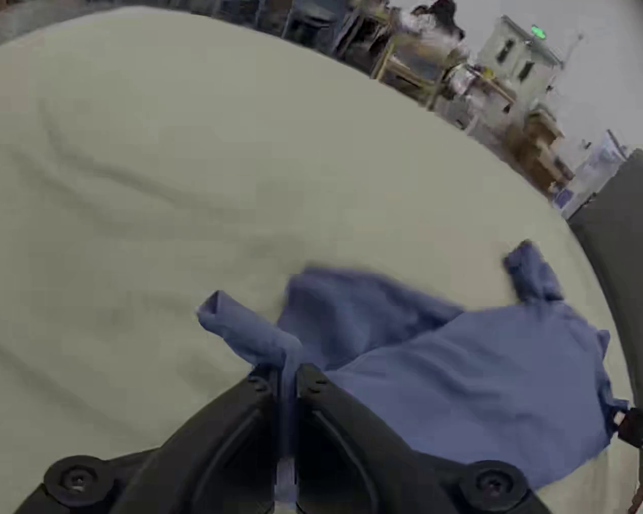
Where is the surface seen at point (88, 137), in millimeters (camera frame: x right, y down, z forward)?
(-219, -113, 197)

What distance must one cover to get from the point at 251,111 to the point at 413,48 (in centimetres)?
251.7

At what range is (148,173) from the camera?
20.6 cm

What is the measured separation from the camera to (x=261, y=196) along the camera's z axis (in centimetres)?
24.5

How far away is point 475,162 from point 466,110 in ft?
10.946

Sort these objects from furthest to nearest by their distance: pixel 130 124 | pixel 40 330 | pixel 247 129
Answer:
pixel 247 129
pixel 130 124
pixel 40 330

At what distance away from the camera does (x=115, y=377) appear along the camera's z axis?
0.395ft

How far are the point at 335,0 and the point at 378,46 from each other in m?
1.622

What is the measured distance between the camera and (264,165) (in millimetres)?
273

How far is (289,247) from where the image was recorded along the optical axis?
226 mm

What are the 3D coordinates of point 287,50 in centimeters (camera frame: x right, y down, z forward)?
(-7.2, -51.3, 59.3)

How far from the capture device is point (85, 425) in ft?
0.321

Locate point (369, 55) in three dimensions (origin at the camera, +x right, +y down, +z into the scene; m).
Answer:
(0.749, -2.789, 3.364)

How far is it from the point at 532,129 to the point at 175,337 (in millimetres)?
6765

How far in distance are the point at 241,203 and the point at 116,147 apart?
0.438 feet

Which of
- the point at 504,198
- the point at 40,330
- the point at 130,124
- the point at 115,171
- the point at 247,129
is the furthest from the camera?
the point at 504,198

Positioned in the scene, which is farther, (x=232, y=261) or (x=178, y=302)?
(x=232, y=261)

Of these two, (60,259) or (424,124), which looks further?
(424,124)

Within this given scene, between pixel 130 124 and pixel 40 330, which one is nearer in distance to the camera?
pixel 40 330

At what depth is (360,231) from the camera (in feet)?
0.900

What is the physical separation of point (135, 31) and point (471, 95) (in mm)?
3751

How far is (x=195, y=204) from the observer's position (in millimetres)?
210

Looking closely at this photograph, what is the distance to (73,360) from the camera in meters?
0.112
